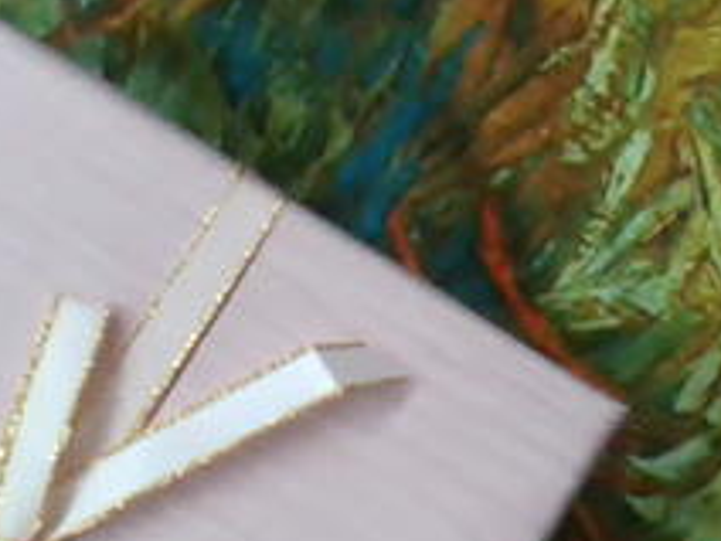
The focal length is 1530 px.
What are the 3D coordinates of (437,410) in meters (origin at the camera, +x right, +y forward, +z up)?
(0.013, 0.270, -0.024)

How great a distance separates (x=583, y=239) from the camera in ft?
1.130

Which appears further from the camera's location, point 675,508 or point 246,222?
point 675,508

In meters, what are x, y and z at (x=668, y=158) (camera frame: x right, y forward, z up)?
(0.070, 0.347, 0.026)

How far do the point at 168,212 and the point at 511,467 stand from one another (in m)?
0.075

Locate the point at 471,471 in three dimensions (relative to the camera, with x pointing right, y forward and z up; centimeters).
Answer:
(1.9, 27.0, -3.5)

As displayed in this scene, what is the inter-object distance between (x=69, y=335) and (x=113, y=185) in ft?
0.086

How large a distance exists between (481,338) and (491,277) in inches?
2.91

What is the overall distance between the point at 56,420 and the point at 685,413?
0.151 meters

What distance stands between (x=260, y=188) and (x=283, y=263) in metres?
0.014

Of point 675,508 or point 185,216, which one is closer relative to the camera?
point 185,216

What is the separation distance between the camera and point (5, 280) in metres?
0.258

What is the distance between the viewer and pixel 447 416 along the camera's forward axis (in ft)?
0.885

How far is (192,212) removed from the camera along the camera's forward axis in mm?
262

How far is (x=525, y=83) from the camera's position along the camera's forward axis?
0.343 m

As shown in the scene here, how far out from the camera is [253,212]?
0.265 metres

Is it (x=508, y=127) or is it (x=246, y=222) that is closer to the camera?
(x=246, y=222)

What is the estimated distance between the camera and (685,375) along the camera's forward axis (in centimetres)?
34.5

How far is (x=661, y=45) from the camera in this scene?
34.7 centimetres

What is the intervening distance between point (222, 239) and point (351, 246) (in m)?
0.023

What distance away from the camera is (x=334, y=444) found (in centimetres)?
26.8
